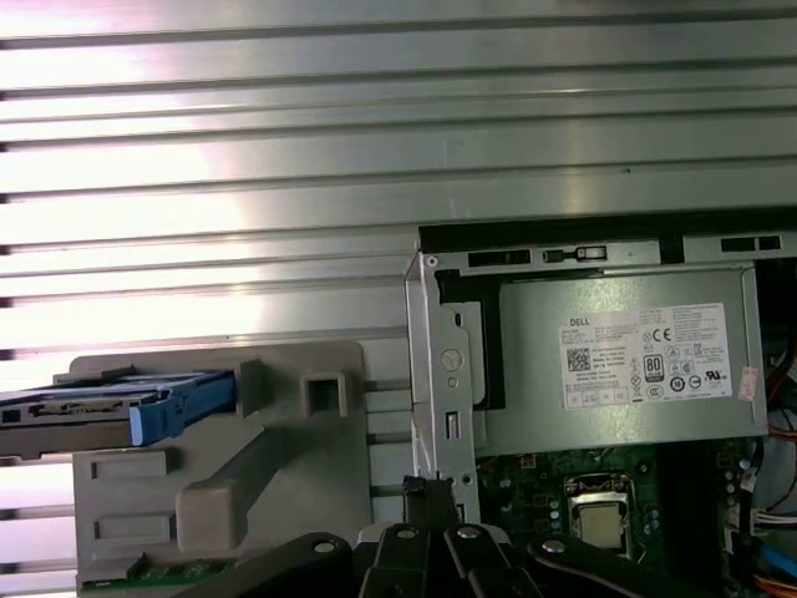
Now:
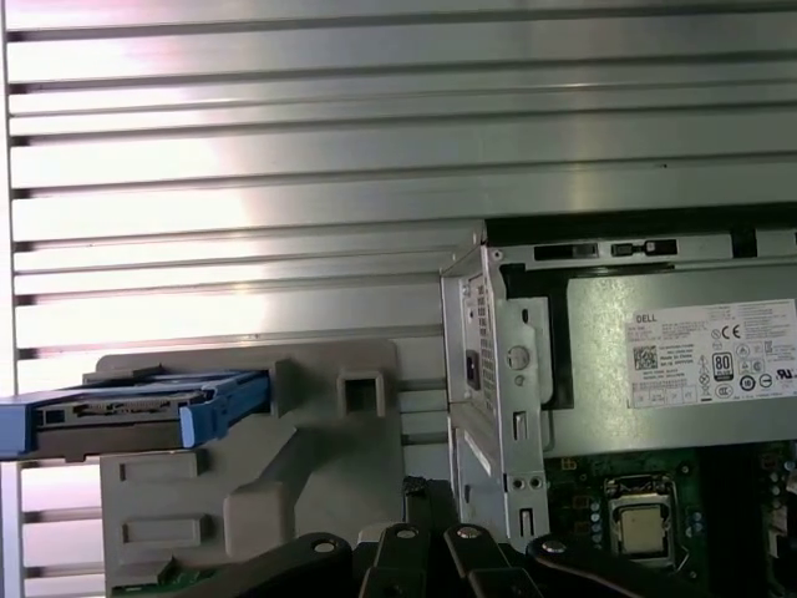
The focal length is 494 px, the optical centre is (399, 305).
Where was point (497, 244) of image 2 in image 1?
[432, 251]
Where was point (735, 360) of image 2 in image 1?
[665, 362]
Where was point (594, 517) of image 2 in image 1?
[554, 515]
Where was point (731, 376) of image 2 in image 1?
[662, 378]
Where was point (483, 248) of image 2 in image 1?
[420, 255]
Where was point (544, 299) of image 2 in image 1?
[477, 304]
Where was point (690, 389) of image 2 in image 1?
[622, 390]
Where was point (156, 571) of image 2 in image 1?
[126, 567]
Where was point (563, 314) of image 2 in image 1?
[496, 318]
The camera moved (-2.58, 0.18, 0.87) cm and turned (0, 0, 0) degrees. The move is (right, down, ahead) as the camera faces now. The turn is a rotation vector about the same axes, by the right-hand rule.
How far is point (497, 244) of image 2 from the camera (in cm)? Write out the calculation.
Match in image 1: (432, 251)
Lens distortion: small
With the camera's turn undone = (432, 251) rotated by (0, 0, 0) degrees = (432, 251)
Parallax in x = 432 − 497 = -65 px
Pixels from centre = 432 − 399 = 33 px
Depth = (focal length × move right − pixels from centre × move ahead) ÷ parallax = (494 × (-2.58) − 33 × 0.87) ÷ (-65) = (-1274.52 − 28.71) ÷ (-65) = -1303.23 ÷ (-65) = 20.0 cm
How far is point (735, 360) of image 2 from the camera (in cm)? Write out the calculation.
Match in image 1: (665, 362)
Lens distortion: small
With the camera's turn undone = (665, 362) rotated by (0, 0, 0) degrees = (665, 362)
Parallax in x = 665 − 735 = -70 px
Pixels from centre = 665 − 399 = 266 px
Depth = (focal length × move right − pixels from centre × move ahead) ÷ parallax = (494 × (-2.58) − 266 × 0.87) ÷ (-70) = (-1274.52 − 231.42) ÷ (-70) = -1505.94 ÷ (-70) = 21.5 cm
